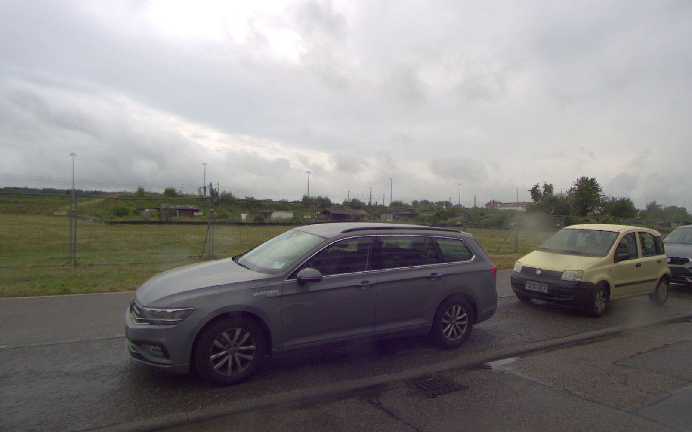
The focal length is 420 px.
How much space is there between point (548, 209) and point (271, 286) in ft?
267

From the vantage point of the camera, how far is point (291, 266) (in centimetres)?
434

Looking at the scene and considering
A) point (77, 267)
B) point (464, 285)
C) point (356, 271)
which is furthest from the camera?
point (77, 267)

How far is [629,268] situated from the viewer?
7726 millimetres

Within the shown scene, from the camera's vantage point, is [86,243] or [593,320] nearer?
[593,320]

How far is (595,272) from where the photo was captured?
7.14 metres

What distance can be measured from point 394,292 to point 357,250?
0.64m

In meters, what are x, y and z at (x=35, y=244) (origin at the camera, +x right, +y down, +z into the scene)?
(-10.90, 0.96, 15.14)

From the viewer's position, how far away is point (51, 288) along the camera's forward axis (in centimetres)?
758

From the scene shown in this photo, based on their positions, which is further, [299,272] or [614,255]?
[614,255]

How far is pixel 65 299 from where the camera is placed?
679cm

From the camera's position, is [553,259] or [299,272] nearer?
[299,272]

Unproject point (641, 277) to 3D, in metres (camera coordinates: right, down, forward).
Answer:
(5.66, 1.14, 7.96)

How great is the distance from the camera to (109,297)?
6.97 metres

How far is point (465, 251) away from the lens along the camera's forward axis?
5.62 m

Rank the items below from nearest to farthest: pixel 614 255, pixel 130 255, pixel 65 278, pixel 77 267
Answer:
pixel 614 255, pixel 65 278, pixel 77 267, pixel 130 255

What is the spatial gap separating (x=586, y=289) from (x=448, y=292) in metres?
3.24

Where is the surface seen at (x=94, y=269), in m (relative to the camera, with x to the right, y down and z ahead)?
(-5.58, 1.15, 9.51)

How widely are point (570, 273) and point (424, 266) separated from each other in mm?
3479

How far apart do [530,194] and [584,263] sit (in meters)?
75.7

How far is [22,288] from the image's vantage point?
741 cm

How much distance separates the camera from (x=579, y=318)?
690 cm

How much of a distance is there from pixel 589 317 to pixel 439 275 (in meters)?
3.59
